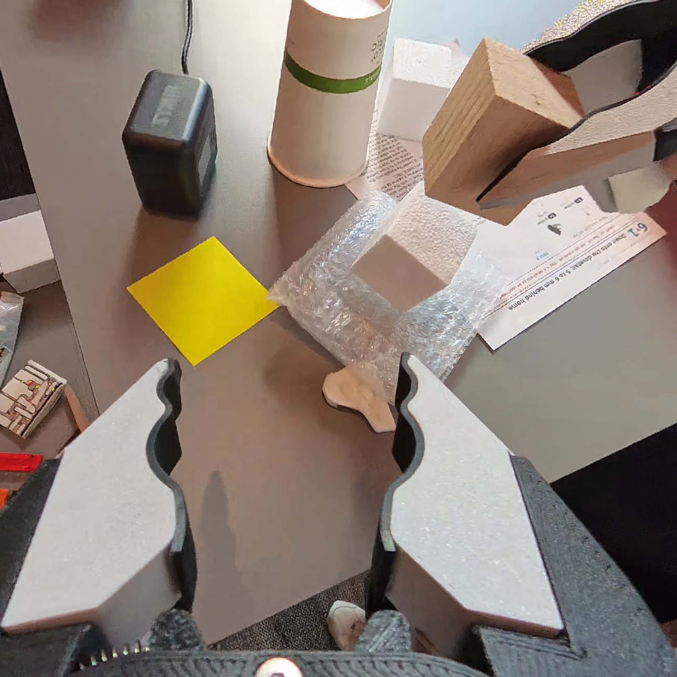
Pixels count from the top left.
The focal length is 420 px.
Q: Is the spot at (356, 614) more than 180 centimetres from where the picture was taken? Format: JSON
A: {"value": false}
